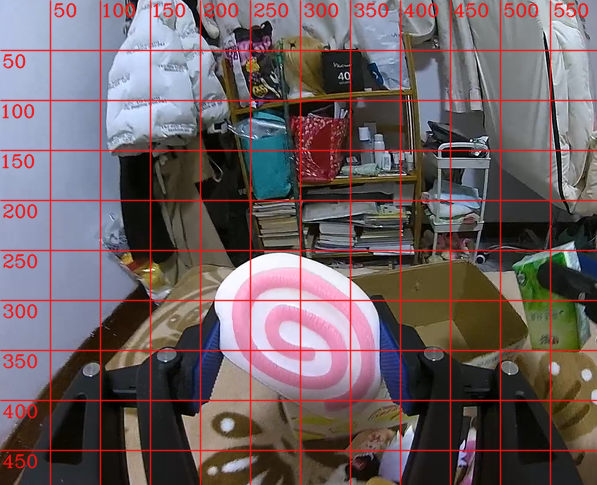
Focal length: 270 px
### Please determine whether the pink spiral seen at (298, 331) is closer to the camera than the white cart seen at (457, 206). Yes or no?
yes

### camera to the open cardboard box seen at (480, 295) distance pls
approximately 278 mm

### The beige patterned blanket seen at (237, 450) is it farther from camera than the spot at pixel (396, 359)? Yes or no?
yes

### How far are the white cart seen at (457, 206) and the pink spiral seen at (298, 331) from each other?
approximately 920 mm

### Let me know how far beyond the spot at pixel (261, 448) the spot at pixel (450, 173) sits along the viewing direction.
approximately 747 mm

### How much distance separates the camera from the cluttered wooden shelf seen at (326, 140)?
approximately 936 mm

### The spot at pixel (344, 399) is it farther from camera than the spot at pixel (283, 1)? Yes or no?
no

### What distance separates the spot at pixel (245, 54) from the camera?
approximately 778 mm

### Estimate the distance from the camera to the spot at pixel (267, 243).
approximately 1167 mm

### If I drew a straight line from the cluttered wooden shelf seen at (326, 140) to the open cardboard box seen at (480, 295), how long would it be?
approximately 798 mm

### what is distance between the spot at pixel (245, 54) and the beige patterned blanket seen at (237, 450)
approximately 1049 mm

